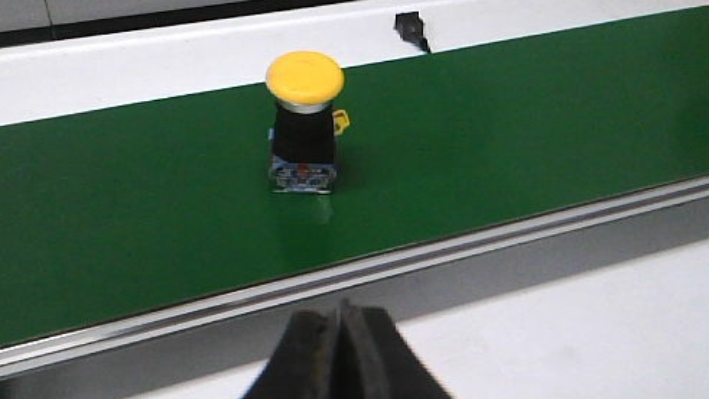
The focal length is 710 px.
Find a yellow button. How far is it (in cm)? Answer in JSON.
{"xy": [299, 77], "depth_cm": 33.9}
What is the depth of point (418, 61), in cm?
47.1
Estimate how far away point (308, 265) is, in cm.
35.4
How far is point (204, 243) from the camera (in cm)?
35.9
